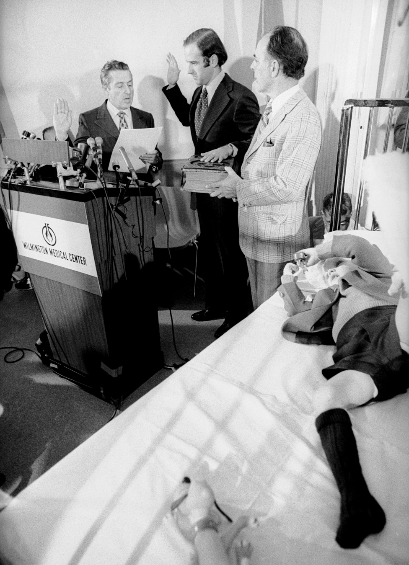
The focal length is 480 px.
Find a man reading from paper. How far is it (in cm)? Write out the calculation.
Pixel: (110, 117)
Opposite edges: (59, 99), (155, 171)
Span in pixels = √((155 − 59)² + (171 − 99)²) = 120 px
Real span ≈ 66.4 cm
Depth = focal length × real span / span in pixels = 480 × 66.4 / 120 = 265.6 cm
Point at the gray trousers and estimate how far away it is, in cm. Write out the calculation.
Pixel: (263, 279)
Opposite edges: (255, 309), (267, 262)
Span in pixels = √((267 − 255)² + (309 − 262)²) = 49 px
Real span ≈ 20.0 cm
Depth = focal length × real span / span in pixels = 480 × 20.0 / 49 = 195.9 cm
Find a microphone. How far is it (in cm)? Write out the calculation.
Pixel: (86, 167)
Opposite edges: (80, 187), (91, 149)
Span in pixels = √((91 − 80)² + (187 − 149)²) = 40 px
Real span ≈ 15.3 cm
Depth = focal length × real span / span in pixels = 480 × 15.3 / 40 = 183.6 cm
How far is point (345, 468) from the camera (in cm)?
112.8
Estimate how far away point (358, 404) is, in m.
1.286
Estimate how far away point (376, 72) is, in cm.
212.3
